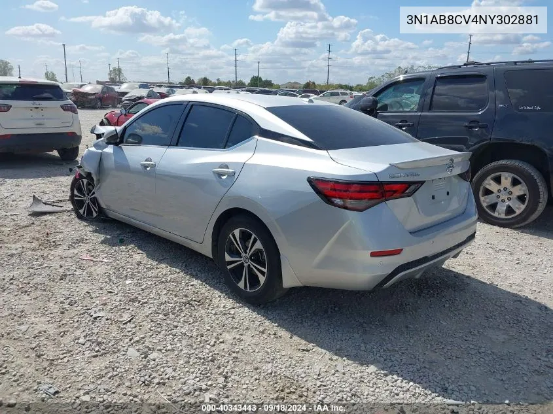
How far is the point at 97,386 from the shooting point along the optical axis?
106 inches

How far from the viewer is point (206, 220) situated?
383 centimetres

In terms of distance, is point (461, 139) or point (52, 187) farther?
point (52, 187)

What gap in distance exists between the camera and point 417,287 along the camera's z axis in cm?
406

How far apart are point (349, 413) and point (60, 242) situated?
377 cm

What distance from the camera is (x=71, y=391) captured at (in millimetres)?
2646

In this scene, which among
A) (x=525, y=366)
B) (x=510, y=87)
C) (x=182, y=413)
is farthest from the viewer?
(x=510, y=87)

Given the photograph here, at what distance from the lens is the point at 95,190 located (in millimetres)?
5367

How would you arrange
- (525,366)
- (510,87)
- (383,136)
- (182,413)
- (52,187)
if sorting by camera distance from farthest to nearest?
(52,187) > (510,87) > (383,136) > (525,366) > (182,413)

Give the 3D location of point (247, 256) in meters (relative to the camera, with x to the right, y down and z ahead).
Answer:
(-0.22, 0.38, 3.56)

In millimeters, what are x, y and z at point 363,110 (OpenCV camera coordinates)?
(1279, -1414, 6773)

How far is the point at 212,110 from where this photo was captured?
13.5 ft

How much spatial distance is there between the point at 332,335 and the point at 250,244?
0.90 m

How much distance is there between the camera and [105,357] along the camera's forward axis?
2963 mm

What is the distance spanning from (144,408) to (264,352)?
2.81 ft

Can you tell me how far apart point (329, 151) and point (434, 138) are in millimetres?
3486

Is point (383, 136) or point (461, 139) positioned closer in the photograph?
point (383, 136)

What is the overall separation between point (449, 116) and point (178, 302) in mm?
4418

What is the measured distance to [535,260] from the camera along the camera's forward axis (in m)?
4.79

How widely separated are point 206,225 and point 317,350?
4.61 feet

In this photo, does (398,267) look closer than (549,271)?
Yes

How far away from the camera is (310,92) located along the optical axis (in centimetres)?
4362

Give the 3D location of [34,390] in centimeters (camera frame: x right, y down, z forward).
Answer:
(-140, 106, 266)
